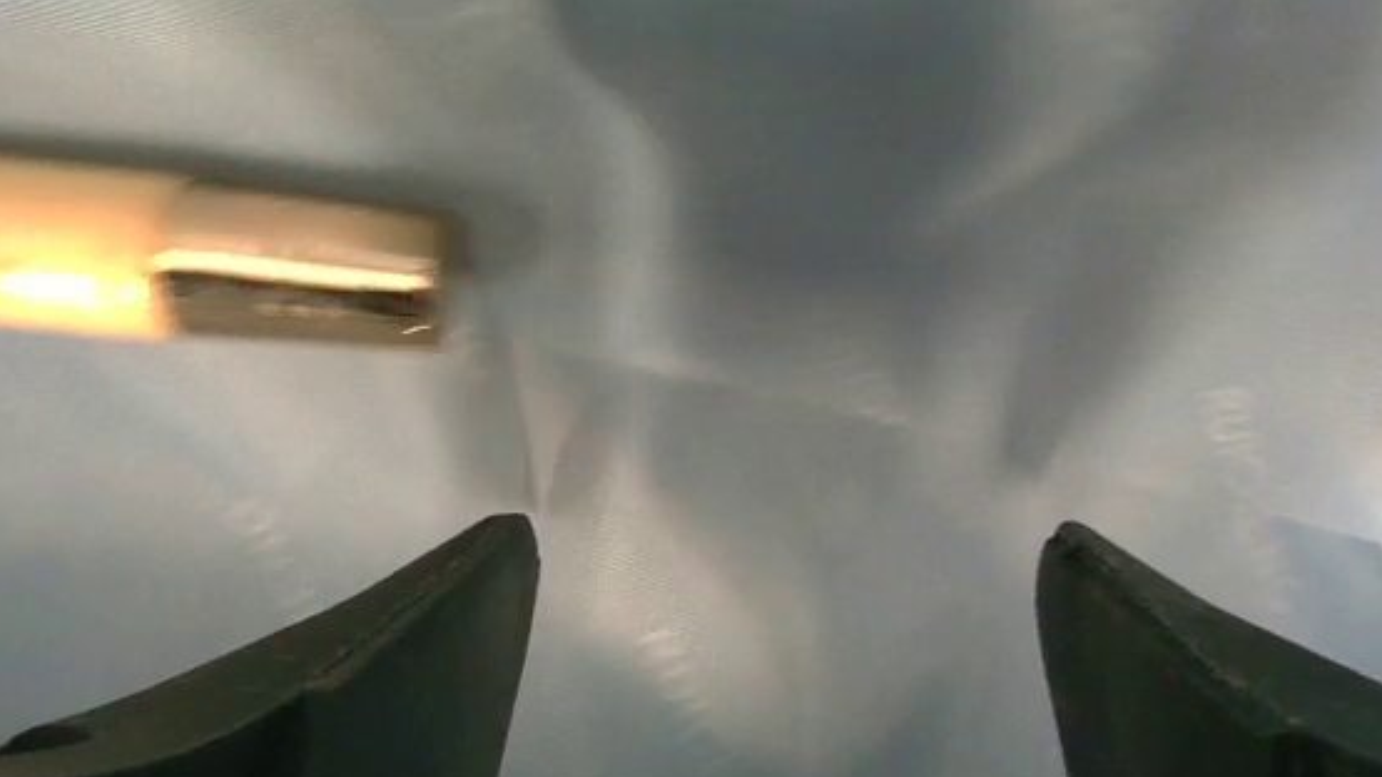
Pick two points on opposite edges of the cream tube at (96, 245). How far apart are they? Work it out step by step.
True span: about 1.8 cm
Edge pixels: (88, 332), (104, 166)
Span in the image = sqrt((104 - 88)^2 + (332 - 166)^2) = 167 px
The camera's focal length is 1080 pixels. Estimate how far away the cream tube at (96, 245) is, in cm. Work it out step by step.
Depth = focal length * true span / span in the image = 1080 * 1.8 / 167 = 11.6 cm
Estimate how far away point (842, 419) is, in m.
0.143
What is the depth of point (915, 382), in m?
0.137
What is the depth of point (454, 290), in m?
0.129
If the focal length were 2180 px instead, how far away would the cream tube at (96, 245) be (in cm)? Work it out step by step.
Depth = focal length * true span / span in the image = 2180 * 1.8 / 167 = 23.5 cm
